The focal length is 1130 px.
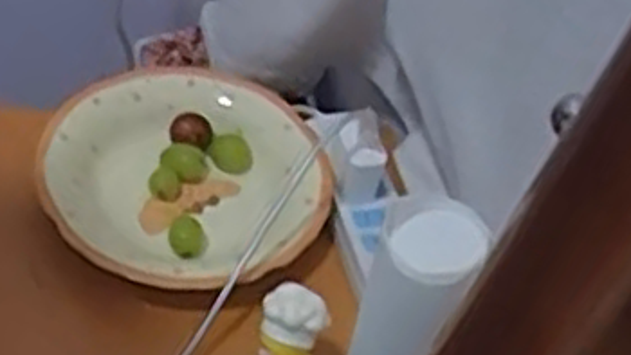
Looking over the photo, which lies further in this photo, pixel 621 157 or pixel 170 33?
pixel 170 33

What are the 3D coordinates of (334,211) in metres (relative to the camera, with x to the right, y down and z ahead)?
(0.014, 0.025, 0.821)

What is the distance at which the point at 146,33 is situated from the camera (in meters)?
1.23

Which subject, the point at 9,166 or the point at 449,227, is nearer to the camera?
the point at 449,227

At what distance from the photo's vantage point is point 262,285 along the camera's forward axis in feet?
2.42

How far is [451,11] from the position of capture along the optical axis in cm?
74.0

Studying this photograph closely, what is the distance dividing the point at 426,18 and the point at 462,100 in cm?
8.0

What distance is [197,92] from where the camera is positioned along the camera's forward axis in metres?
0.86

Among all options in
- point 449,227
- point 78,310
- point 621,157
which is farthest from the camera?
point 78,310

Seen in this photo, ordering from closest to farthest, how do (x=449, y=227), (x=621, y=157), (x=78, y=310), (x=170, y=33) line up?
(x=621, y=157) < (x=449, y=227) < (x=78, y=310) < (x=170, y=33)

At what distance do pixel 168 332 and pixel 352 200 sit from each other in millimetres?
168

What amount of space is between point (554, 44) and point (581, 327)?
0.37m

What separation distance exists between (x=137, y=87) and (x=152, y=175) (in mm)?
73

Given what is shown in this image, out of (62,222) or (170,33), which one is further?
(170,33)

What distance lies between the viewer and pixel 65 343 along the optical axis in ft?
2.42

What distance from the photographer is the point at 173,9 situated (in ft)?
4.03

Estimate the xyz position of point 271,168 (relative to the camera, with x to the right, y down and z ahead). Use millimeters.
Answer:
(-33, -7, 851)

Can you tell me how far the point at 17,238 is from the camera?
0.76 meters

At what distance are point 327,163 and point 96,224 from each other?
0.579 ft

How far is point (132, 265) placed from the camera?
29.46 inches

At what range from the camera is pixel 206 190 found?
833 mm

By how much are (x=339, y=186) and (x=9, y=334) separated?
255 millimetres

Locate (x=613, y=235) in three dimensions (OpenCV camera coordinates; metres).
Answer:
(0.068, 0.013, 0.264)
